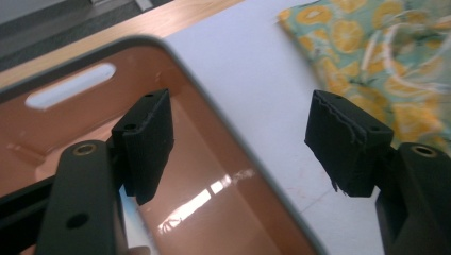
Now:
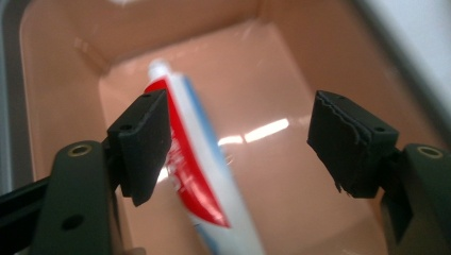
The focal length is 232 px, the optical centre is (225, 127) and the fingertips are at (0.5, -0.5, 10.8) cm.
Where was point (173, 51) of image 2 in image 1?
[99, 132]
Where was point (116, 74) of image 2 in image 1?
[51, 161]
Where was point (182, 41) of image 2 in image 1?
[105, 123]
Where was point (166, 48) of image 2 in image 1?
[92, 132]
